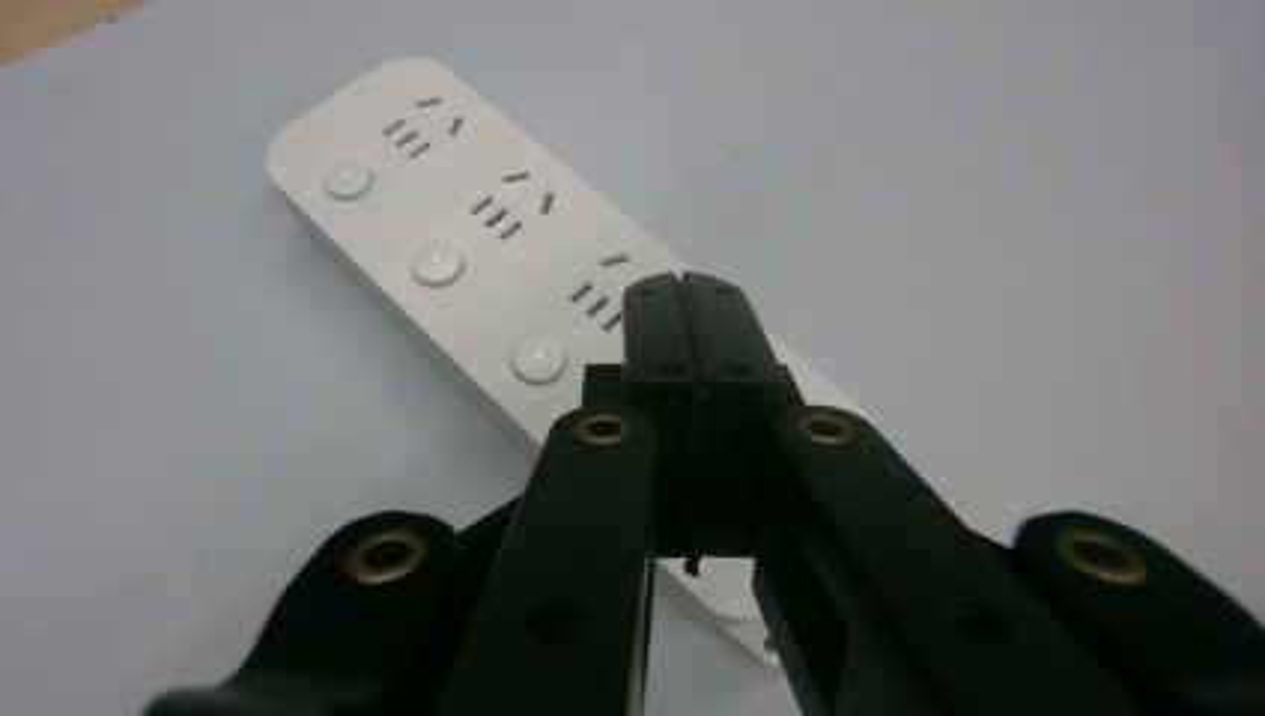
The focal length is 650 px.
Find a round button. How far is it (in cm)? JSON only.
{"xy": [538, 356], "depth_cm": 17.7}
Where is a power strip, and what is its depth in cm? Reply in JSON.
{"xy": [490, 249], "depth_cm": 19.2}
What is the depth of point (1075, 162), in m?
0.25
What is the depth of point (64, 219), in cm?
22.6
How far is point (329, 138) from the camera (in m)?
0.20
